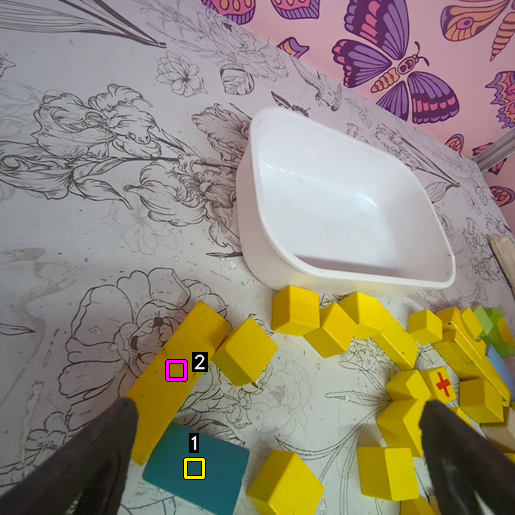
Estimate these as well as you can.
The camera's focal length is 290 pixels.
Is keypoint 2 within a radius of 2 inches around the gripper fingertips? nope
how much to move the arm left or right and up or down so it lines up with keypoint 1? Relative to where the gripper currently aims, keypoint 1 lies 1.8 inches left and 3.2 inches down.
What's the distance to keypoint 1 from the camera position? Judging by eye, keypoint 1 is 6.2 inches from the camera.
